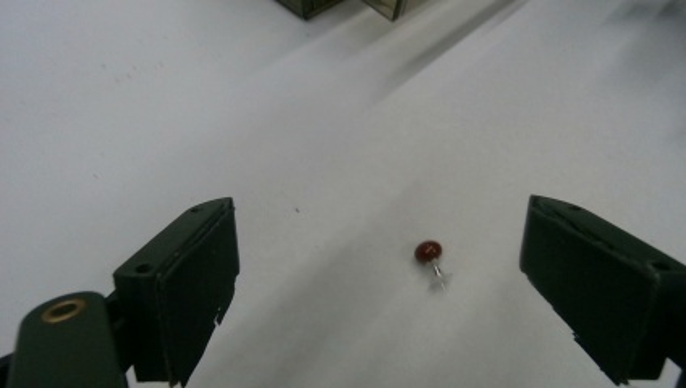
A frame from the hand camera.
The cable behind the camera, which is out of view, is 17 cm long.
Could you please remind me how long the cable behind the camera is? The cable behind the camera is 17 cm long.
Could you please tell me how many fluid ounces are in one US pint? There are 16 US fluid ounces in one US pint.
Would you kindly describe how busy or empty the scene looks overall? The scene is quite sparse, with a pale, mostly bare surface filling most of the view. A small item lies by itself below the middle, and the lower parts of some other things show at the top edge. Soft shadows stretch across the surface.
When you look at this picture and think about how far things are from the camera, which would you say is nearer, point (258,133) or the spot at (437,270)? the spot at (437,270)
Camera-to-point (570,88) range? 20.7 cm
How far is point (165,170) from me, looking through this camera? 16.5 cm
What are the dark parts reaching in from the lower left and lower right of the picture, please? The gripper's fingers
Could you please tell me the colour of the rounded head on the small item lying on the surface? The rounded head is dark reddish-brown.
